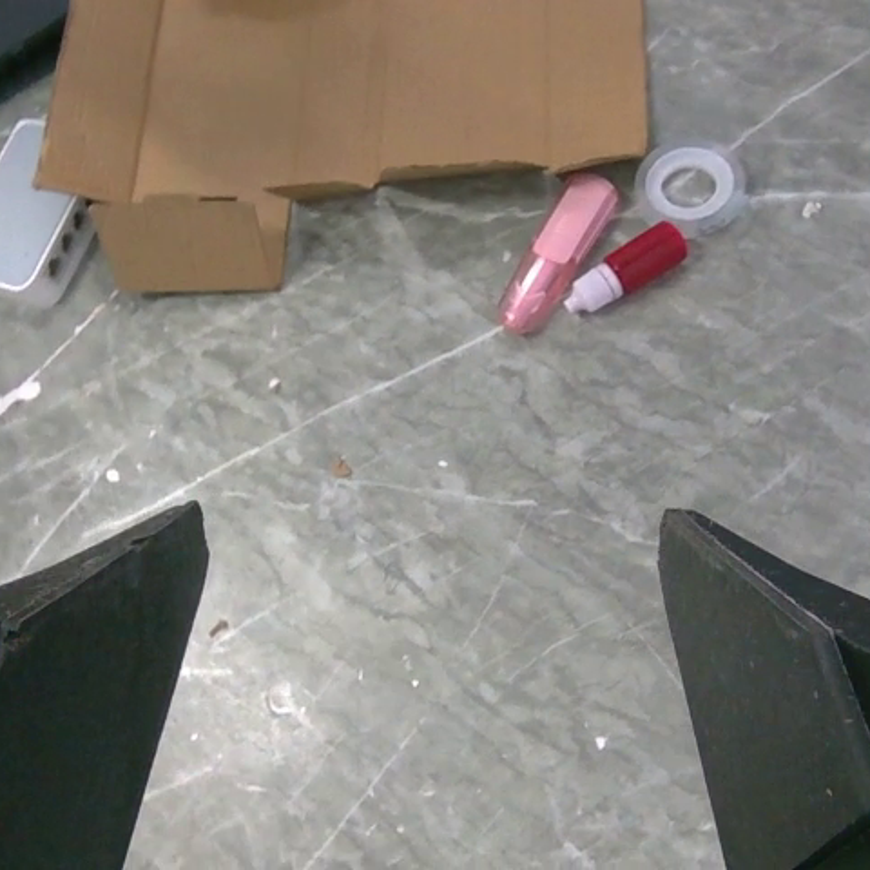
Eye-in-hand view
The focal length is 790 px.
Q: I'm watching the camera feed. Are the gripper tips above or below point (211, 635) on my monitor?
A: Above.
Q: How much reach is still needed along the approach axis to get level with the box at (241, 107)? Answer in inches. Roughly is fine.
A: 14 in.
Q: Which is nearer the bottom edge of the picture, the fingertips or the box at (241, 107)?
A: The fingertips.
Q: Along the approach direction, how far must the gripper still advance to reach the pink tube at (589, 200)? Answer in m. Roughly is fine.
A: 0.24 m.
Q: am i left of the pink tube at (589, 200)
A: Yes.
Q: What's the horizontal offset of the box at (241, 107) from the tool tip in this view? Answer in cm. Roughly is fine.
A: 12 cm to the left.
